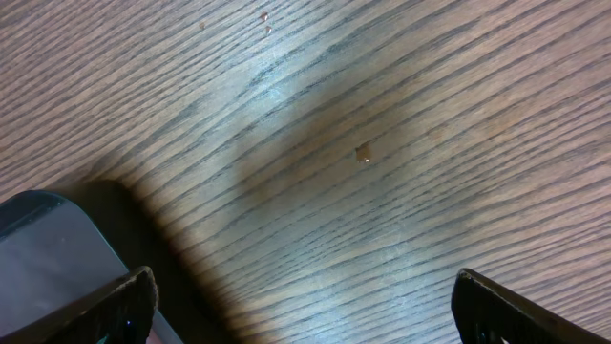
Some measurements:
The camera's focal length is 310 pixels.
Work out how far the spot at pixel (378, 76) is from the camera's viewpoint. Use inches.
around 6.3 inches
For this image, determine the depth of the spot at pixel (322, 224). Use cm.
around 18.3 centimeters
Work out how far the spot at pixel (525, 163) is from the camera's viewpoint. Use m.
around 0.169 meters
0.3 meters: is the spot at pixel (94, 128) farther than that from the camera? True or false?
false
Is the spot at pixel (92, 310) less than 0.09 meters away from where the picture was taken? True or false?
true
